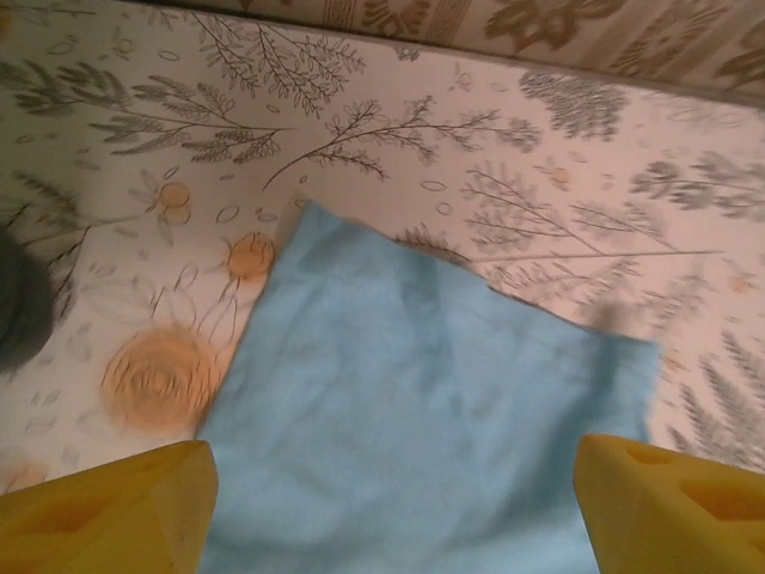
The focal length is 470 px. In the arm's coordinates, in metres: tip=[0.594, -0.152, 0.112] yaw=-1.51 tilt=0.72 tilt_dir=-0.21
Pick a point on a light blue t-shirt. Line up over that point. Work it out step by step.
Light blue t-shirt: pixel (402, 413)
Where the gripper would land: (341, 432)
Offset right in the picture ~ 0.024 m
Offset up in the picture ~ 0.007 m
Picture right, in the arm's axes = (cos(yaw), sin(yaw)) = (cos(-1.51), sin(-1.51)) = (0.061, -0.998)
Picture up, in the arm's axes = (-sin(yaw), cos(yaw)) = (0.998, 0.061)
Move = offset right * picture right + offset up * picture up = 0.024 * (0.061, -0.998) + 0.007 * (0.998, 0.061) = (0.008, -0.024) m
Target = tip + move = (0.594, -0.152) + (0.008, -0.024) = (0.602, -0.176) m
Length of the move = sqrt(0.008**2 + (-0.024)**2) = 0.025 m
Lined up before moving (within 0.02 m)? 0.025 >= 0.02, so no
